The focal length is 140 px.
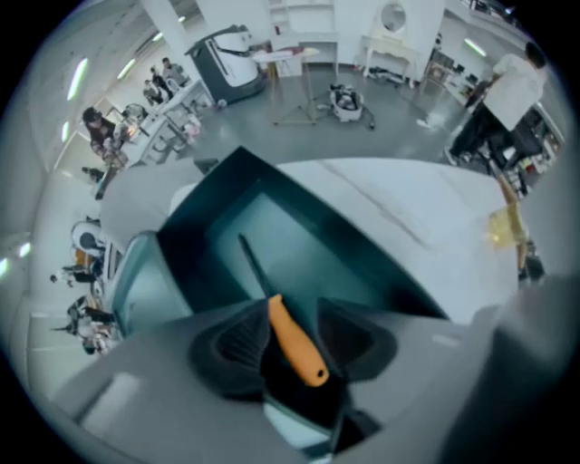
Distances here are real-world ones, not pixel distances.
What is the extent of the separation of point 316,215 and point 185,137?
2.49 metres

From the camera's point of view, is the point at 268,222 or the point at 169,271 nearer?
the point at 169,271

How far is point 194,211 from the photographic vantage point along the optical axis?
12.4 centimetres

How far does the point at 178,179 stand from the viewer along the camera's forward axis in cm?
40.2

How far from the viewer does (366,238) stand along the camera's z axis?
0.09 m

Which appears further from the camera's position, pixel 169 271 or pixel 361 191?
pixel 361 191

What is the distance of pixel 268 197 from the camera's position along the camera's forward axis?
0.509 ft

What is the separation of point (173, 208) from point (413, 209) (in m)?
0.34

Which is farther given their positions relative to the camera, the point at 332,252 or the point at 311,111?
the point at 311,111

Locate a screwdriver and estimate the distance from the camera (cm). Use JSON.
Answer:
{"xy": [295, 342], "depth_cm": 9.7}

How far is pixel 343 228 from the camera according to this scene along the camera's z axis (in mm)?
104

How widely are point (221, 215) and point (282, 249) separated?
0.283 ft

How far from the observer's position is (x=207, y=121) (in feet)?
4.87

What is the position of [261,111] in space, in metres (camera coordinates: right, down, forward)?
(-0.369, -1.477, 1.323)

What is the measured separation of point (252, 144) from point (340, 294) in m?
1.50

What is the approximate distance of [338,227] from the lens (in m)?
0.11

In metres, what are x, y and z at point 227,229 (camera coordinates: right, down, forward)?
(-0.074, -0.004, 0.151)

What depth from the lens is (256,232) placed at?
14.7 centimetres
